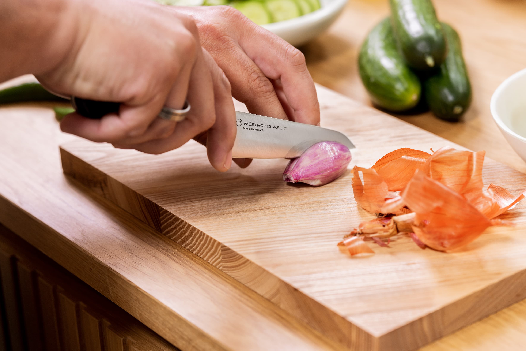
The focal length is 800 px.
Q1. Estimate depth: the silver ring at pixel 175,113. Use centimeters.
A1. Approximately 55.8 centimeters.

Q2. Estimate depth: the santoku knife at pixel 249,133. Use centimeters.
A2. Approximately 65.0 centimeters.

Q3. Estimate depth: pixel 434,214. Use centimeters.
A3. Approximately 57.2 centimeters.

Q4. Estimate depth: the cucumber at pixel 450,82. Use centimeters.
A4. Approximately 79.5 centimeters.

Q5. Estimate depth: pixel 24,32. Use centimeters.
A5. Approximately 51.2 centimeters.

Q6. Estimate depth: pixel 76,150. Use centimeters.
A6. Approximately 72.7 centimeters.

